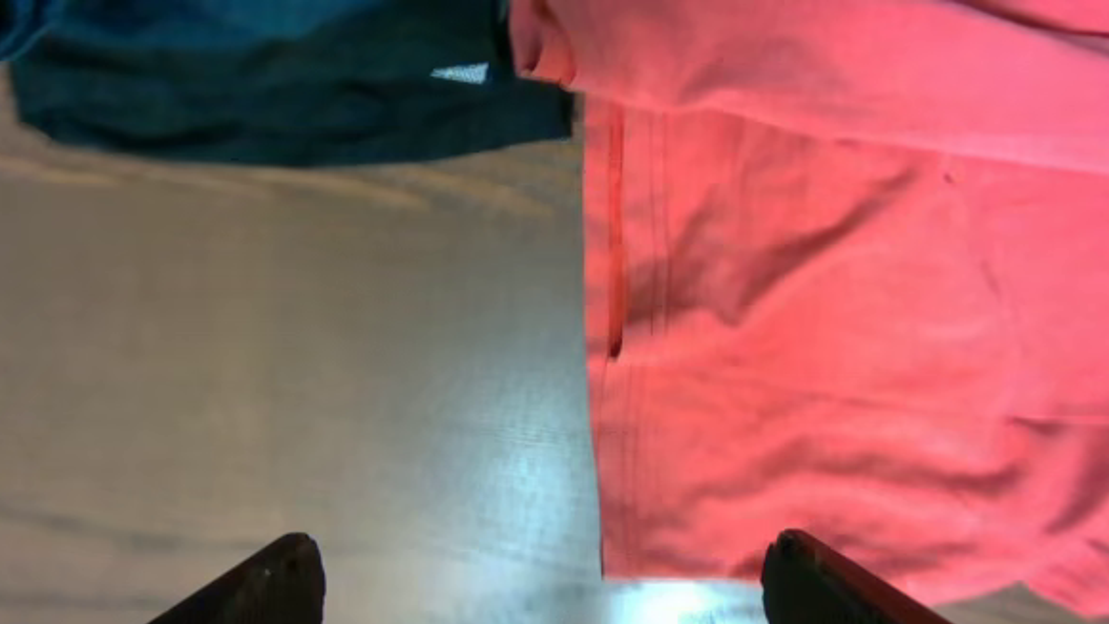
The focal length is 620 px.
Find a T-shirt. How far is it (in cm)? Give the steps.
Location: (266, 83)
Opposite edges: (14, 83), (537, 83)
Size in the image = 537 - 14 = 523 px
Real size ≈ 23.2 cm
Distance = focal length · real size / size in the image = 620 · 23.2 / 523 = 27.5 cm
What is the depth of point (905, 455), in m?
0.291
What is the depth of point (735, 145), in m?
0.275
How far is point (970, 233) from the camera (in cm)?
27.0
